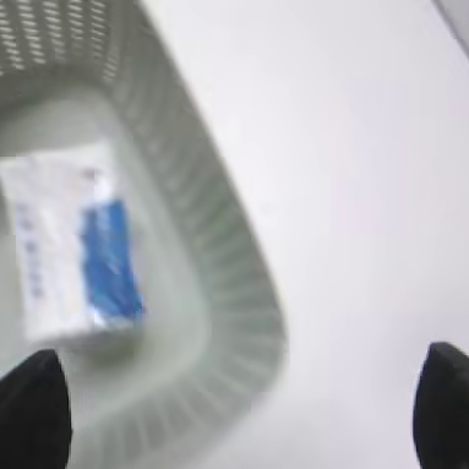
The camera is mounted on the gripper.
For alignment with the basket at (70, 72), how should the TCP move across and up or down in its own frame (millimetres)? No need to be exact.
left: 102, then up: 31
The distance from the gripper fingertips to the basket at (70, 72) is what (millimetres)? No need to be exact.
307
